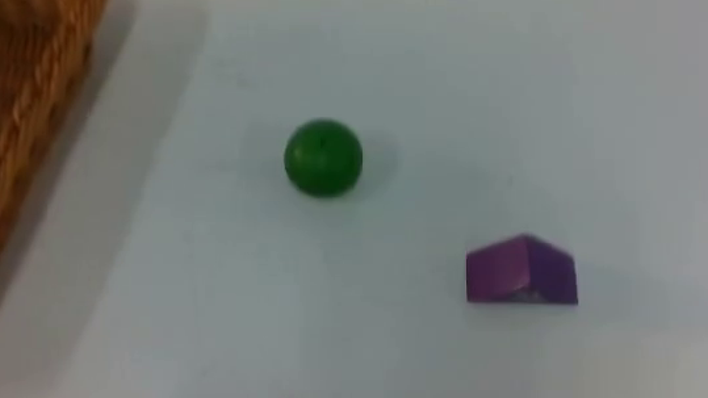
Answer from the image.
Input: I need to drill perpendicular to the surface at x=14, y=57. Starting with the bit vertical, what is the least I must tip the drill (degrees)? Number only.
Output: 2
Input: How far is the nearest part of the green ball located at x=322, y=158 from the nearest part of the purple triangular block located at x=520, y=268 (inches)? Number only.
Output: 2.9
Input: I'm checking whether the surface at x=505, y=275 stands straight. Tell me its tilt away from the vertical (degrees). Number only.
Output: 37
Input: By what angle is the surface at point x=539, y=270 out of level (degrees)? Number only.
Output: 45
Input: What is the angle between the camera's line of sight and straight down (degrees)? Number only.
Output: 30
